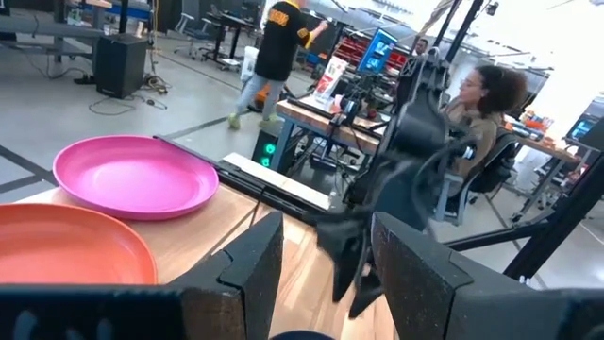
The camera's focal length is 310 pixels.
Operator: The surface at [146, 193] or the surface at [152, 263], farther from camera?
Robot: The surface at [146, 193].
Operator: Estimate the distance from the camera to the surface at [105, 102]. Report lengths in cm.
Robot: About 303.8 centimeters.
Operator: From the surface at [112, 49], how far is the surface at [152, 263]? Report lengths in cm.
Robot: About 357.5 centimeters.
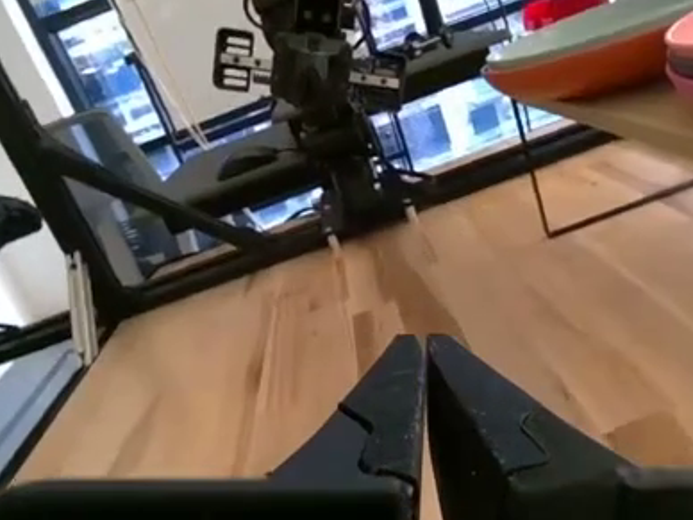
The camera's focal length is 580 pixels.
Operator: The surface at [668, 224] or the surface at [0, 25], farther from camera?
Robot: The surface at [0, 25].
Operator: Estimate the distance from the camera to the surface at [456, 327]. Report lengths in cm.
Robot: About 47.0 centimeters.
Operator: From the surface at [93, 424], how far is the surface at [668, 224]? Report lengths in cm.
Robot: About 55.2 centimeters.
